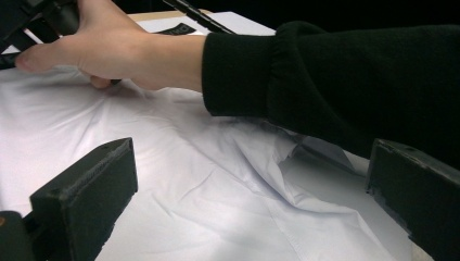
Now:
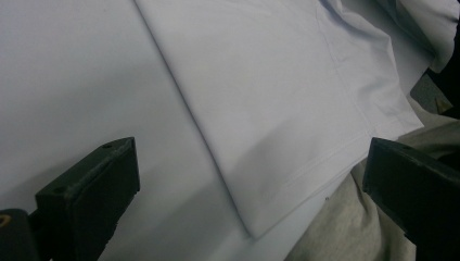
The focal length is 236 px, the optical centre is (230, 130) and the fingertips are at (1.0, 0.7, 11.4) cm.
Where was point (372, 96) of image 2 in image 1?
out of view
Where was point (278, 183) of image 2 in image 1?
out of view
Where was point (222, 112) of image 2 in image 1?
out of view
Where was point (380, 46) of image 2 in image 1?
[352, 222]
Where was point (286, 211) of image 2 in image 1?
out of view
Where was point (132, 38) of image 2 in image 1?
out of view
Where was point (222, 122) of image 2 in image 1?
out of view
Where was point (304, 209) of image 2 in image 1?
out of view
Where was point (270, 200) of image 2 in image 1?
out of view
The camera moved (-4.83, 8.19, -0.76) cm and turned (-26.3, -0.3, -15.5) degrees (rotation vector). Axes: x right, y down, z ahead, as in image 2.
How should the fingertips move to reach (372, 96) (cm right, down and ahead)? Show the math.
Match in image 1: out of view, so can't triangulate
Depth by eye ≈ 19.4 cm
Right of the camera ≈ 11.8 cm
Down from the camera ≈ -2.9 cm
From the fingertips = (right, down, depth) − fingertips = (11.8, -2.9, 19.4) − (1.0, 0.7, 11.4) = (10.8, -3.6, 8.0) cm
Between the fingers? no
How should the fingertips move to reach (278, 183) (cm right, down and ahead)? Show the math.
Match in image 1: out of view, so can't triangulate
Depth by eye ≈ 13.5 cm
Right of the camera = (x − centre x) × depth ÷ focal length = (278 − 230) × 13.5 ÷ 236 = 2.7 cm
Down from the camera = (y − centre y) × depth ÷ focal length = (183 − 130) × 13.5 ÷ 236 = 3.0 cm
From the fingertips = (right, down, depth) − fingertips = (2.7, 3.0, 13.5) − (1.0, 0.7, 11.4) = (1.7, 2.3, 2.1) cm
Between the fingers? no
